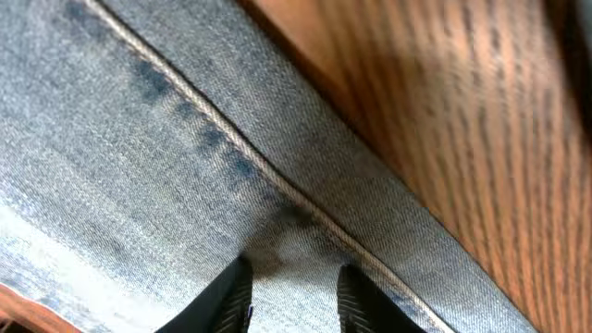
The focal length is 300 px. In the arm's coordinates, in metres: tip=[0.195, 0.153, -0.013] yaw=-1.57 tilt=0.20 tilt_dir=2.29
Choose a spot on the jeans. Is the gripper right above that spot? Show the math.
Jeans: pixel (183, 162)
Where the gripper would land: (293, 273)
Gap right in the picture ≈ -0.028 m
Gap up in the picture ≈ 0.040 m
Picture right, in the arm's axes = (cos(yaw), sin(yaw)) = (cos(-1.57), sin(-1.57)) = (0.001, -1.000)
Picture up, in the arm's axes = (-sin(yaw), cos(yaw)) = (1.000, 0.001)
Move = gap right × picture right + gap up × picture up = -0.028 × (0.001, -1.000) + 0.040 × (1.000, 0.001) = (0.040, 0.028) m
Goal = tip + move = (0.195, 0.153) + (0.040, 0.028) = (0.235, 0.181) m
Length of the move = √(0.040² + 0.028²) = 0.049 m
Lined up (within 0.02 m)? 0.049 ≥ 0.02, so no
